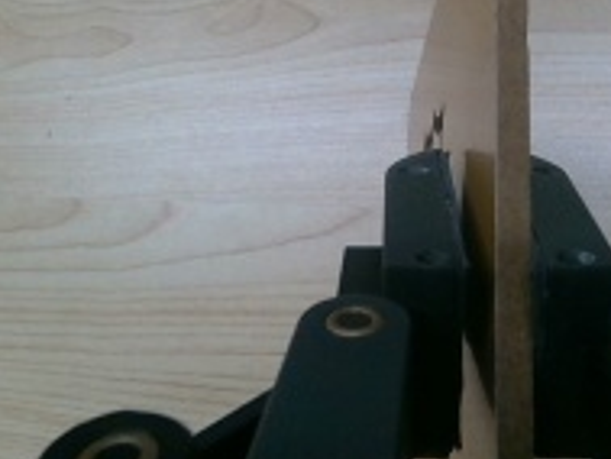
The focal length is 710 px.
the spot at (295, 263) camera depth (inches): 8.7
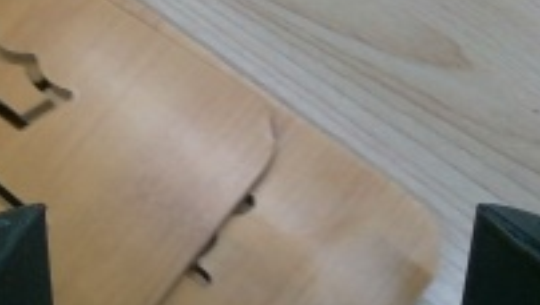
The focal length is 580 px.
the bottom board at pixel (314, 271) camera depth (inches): 4.8
